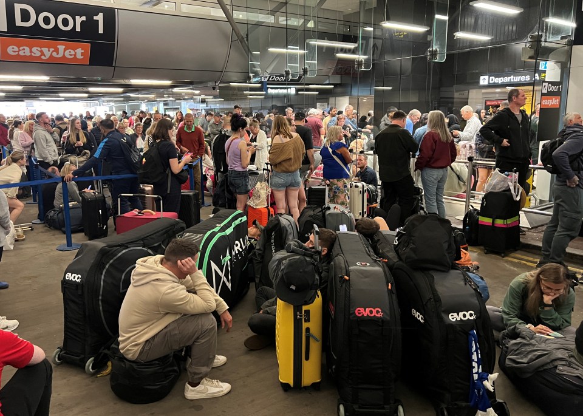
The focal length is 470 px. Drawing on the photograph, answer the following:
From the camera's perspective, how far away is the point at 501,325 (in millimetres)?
3611

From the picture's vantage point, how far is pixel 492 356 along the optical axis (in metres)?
2.73

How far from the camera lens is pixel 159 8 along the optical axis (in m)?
11.4

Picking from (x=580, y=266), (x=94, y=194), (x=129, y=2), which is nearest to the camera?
(x=580, y=266)

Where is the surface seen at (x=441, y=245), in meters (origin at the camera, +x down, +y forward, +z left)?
(0.23, 2.86, -0.92)

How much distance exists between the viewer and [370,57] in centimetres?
879

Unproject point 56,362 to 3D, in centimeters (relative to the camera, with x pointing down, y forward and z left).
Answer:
(111, 335, 169)

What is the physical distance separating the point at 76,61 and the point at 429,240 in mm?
10084

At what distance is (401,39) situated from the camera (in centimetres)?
854

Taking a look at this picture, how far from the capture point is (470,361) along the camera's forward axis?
8.63ft

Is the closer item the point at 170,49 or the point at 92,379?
the point at 92,379

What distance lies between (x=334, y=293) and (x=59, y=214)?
5982 mm

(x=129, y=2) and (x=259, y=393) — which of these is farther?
(x=129, y=2)

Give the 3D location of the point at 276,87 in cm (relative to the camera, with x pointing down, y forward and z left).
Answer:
(-297, 1149, 37)

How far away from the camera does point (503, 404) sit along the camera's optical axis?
2.65 metres

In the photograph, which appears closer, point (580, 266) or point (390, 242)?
point (390, 242)

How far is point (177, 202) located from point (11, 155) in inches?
91.0

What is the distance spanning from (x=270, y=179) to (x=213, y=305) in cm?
352

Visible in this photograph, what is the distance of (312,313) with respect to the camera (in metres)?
2.89

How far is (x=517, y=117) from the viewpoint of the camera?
5.96 metres

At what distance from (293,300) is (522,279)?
1753 mm

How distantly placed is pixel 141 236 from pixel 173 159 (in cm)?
218

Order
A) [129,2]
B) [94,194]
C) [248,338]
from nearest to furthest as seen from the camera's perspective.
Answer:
1. [248,338]
2. [94,194]
3. [129,2]
